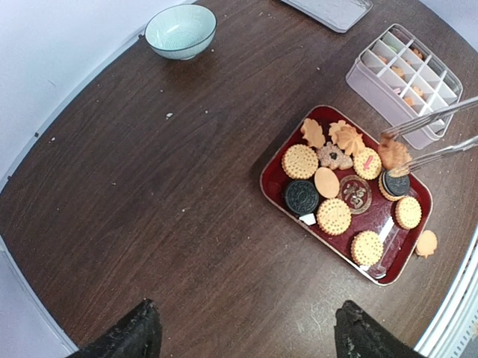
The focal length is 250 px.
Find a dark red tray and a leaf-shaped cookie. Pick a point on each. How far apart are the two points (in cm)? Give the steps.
Dark red tray: at (377, 219), depth ≈ 32.1 cm
Leaf-shaped cookie: at (311, 130), depth ≈ 32.6 cm
Gap across the image ≈ 15.8 cm
Depth gap = 32.6 - 32.1 = 0.5 cm
Distance = sqrt(gap across the image^2 + depth gap^2) = sqrt(15.8^2 + 0.5^2) = 15.8 cm
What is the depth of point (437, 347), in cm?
27.6
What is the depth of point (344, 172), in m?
0.33
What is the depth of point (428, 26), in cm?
43.7
